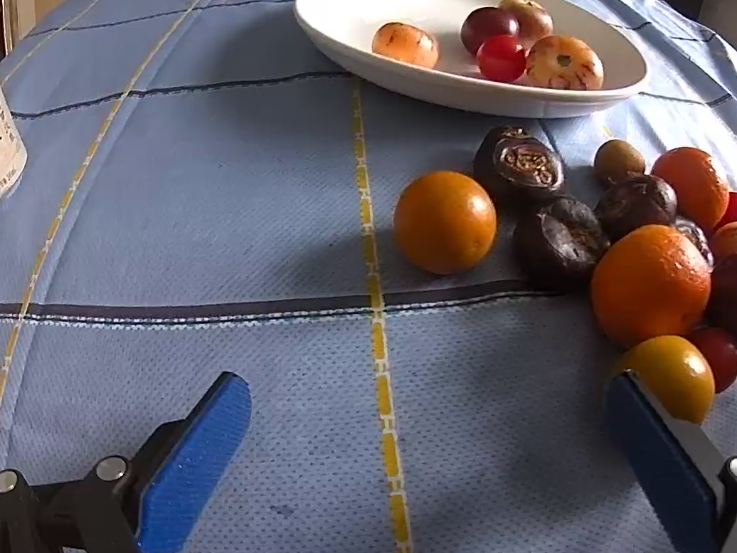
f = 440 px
Prompt: Up or down in the image: which way must the yellow fruit at pixel (672, 374) move to reach the white oval bowl at pixel (576, 99)?
Response: up

Prompt: If the gripper picked up the white oval bowl at pixel (576, 99), would it bring it closer to the camera or farther from the camera to place it at the yellow fruit at pixel (672, 374)?
Response: closer

Prompt: Locate the lone orange at pixel (444, 220) first; is the white oval bowl at pixel (576, 99) on its left or right side in the image?
Response: right

